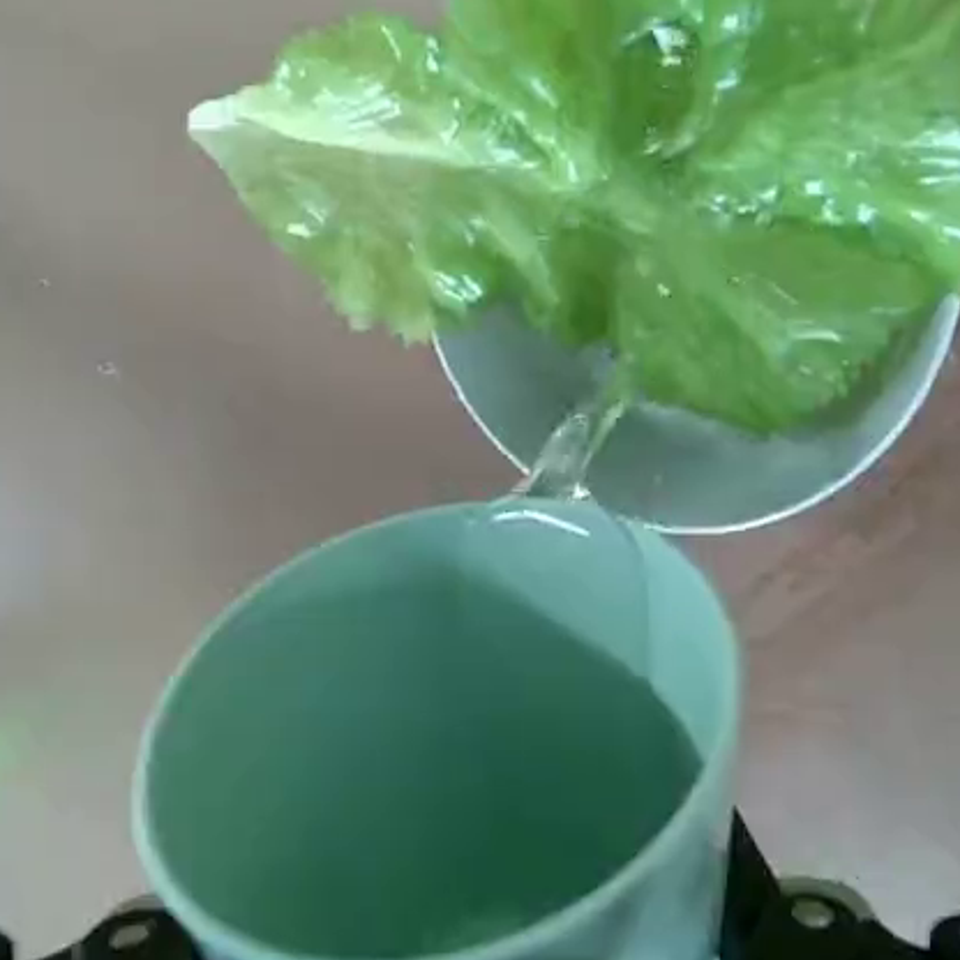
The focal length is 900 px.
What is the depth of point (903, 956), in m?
0.098
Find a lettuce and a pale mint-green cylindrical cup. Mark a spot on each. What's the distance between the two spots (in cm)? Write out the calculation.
Lettuce: at (723, 155), depth ≈ 16.4 cm
Pale mint-green cylindrical cup: at (439, 758), depth ≈ 15.1 cm
Gap in the image plane ≈ 11.8 cm
Depth gap = 16.4 - 15.1 = 1.3 cm
Total distance = √(gap in the image plane² + depth gap²) = √(11.8² + 1.3²) = 11.9 cm
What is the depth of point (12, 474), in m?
0.400
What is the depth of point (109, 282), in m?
0.330
